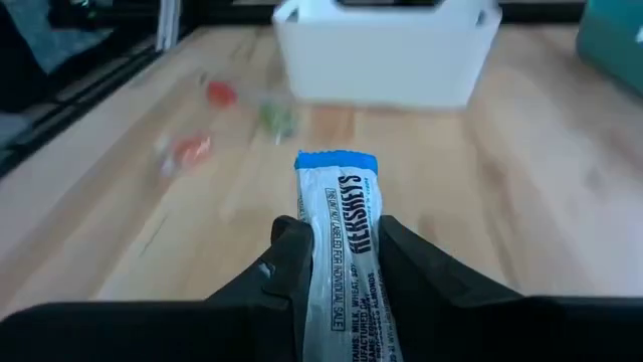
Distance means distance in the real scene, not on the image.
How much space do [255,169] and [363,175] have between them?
15.8 cm

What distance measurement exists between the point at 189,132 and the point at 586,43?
0.442 metres

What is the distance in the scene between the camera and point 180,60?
0.451 m

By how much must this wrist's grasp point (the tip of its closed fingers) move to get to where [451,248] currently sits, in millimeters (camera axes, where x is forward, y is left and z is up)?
(84, -67, -22)

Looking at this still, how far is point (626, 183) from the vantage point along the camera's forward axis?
0.230 meters

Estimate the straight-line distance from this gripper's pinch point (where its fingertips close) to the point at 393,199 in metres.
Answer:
0.124

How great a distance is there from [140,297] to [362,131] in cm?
20.9

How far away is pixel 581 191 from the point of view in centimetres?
22.5

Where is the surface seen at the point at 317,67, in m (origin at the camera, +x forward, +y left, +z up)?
(0.301, 0.001, 0.102)

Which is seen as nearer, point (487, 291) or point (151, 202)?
point (487, 291)

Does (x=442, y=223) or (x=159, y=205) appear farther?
(x=159, y=205)

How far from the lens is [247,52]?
0.464 m

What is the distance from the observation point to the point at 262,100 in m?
0.347

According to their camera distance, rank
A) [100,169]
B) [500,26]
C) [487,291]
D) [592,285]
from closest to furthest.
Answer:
1. [487,291]
2. [592,285]
3. [100,169]
4. [500,26]

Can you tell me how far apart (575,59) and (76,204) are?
0.546 meters

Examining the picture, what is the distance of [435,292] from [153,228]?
199 mm

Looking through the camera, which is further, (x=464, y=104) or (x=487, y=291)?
(x=464, y=104)

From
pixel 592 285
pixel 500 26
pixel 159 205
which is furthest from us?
pixel 500 26

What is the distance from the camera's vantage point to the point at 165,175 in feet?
0.835

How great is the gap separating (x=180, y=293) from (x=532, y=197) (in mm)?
232

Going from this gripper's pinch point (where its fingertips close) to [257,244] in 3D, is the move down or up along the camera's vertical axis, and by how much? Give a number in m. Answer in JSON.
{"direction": "down", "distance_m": 0.021}

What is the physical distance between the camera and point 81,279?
18.5 centimetres

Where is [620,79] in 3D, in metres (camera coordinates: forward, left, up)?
(0.322, -0.299, 0.099)

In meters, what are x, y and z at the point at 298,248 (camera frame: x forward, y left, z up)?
(0.080, 0.005, -0.017)

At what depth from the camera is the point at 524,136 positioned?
0.280 m

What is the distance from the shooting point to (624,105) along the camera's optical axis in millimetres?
313

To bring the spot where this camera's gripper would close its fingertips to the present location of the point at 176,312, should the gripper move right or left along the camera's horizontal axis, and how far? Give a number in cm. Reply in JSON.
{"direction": "left", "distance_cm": 2.5}
